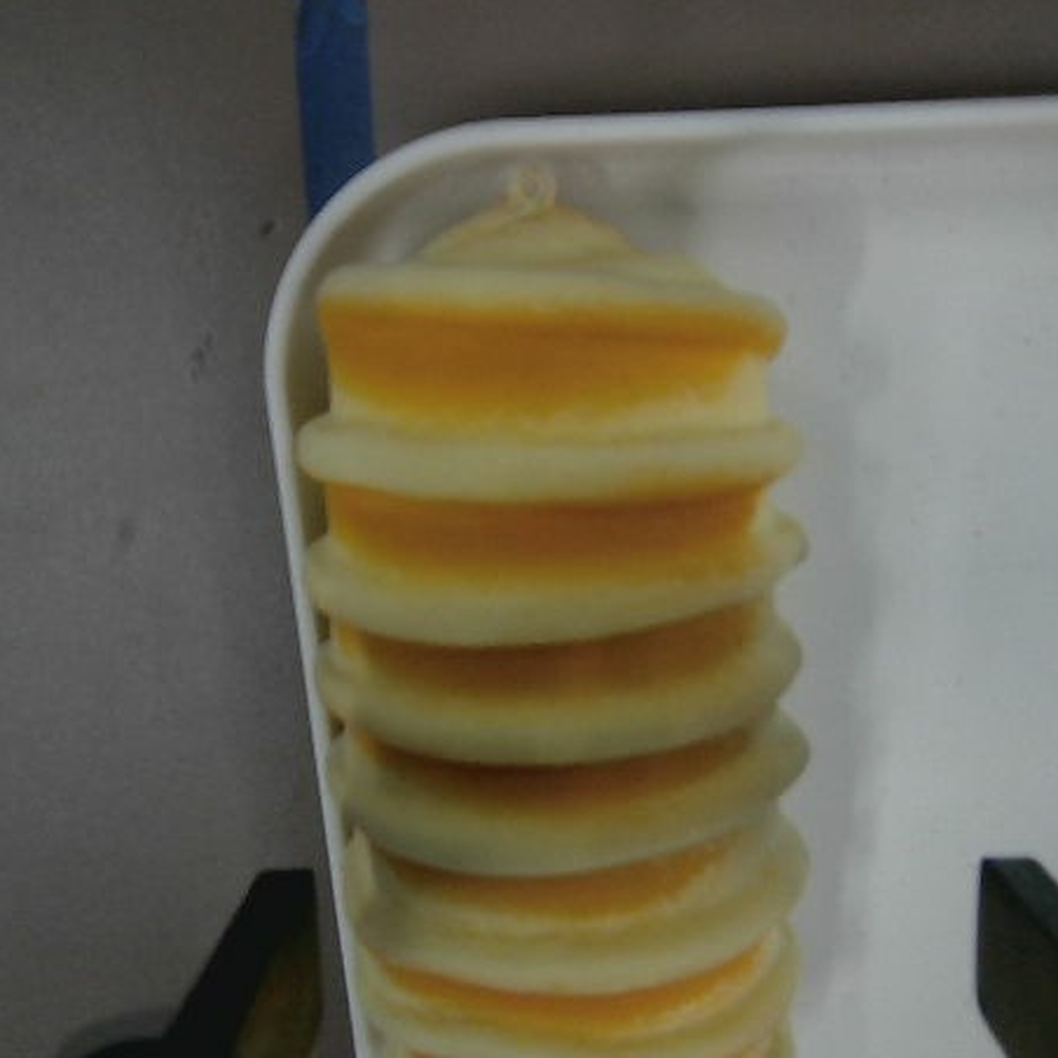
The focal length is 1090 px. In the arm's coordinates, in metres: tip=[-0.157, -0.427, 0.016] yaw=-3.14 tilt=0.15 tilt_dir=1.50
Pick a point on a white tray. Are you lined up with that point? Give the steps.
White tray: pixel (1040, 296)
Going straight down, the gripper lands at: (639, 888)
Gap right in the image: about 0.058 m
Gap up in the image: about 0.083 m
Image right, in the arm's axes = (cos(yaw), sin(yaw)) = (cos(-3.14), sin(-3.14)) = (-1.000, -0.002)
Image up, in the arm's axes = (-sin(yaw), cos(yaw)) = (0.002, -1.000)
Move = gap right * image right + gap up * image up = 0.058 * (-1.000, -0.002) + 0.083 * (0.002, -1.000) = (-0.058, -0.083) m
Target = tip + move = (-0.157, -0.427) + (-0.058, -0.083) = (-0.215, -0.510) m
Distance to move = sqrt((-0.058)^2 + (-0.083)^2) = 0.101 m
Lined up (within 0.02 m)? 0.101 >= 0.02, so no
